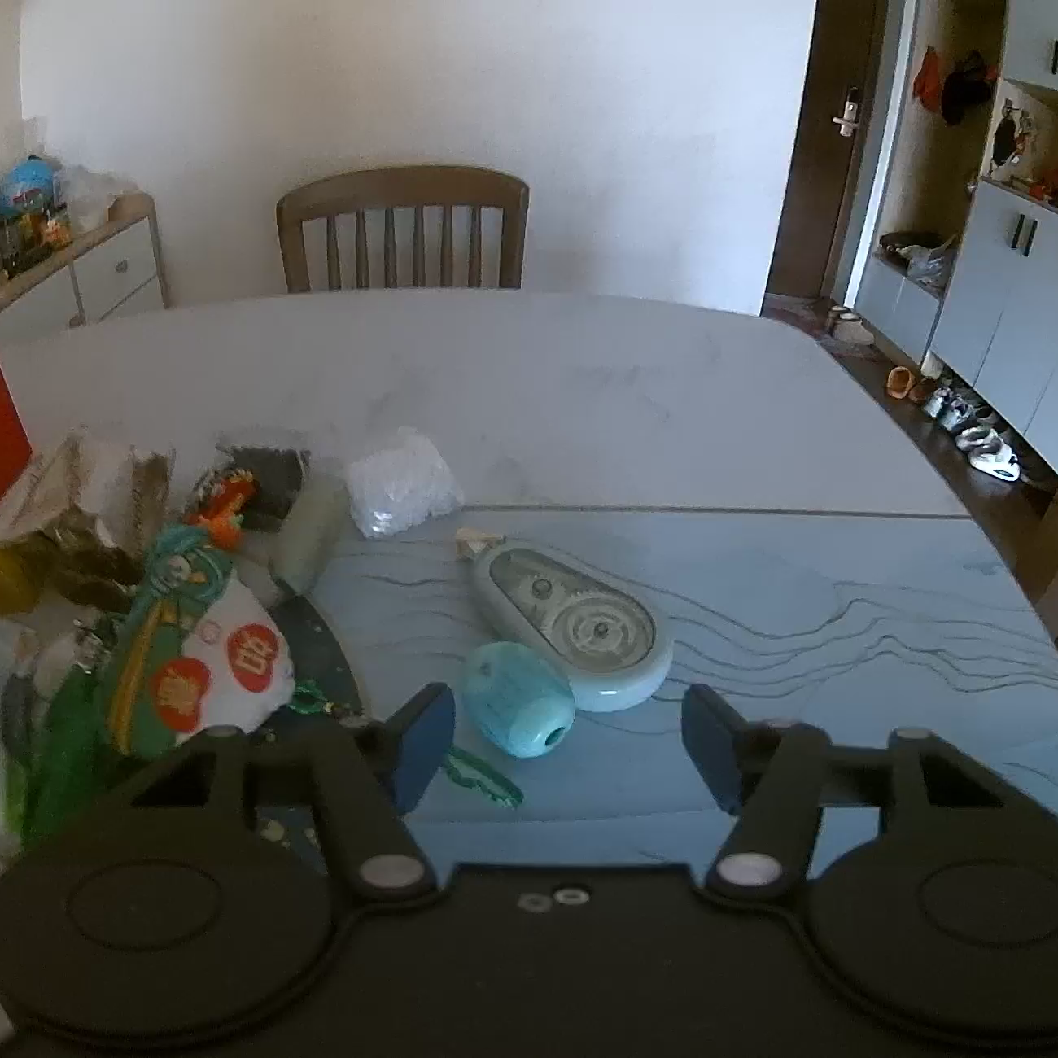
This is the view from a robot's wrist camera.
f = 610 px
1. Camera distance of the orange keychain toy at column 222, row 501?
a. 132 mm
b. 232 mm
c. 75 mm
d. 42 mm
b
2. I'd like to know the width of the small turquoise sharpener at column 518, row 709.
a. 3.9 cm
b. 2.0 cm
a
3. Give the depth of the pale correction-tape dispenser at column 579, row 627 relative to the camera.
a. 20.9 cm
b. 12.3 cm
a
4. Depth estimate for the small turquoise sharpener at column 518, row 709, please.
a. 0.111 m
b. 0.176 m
b
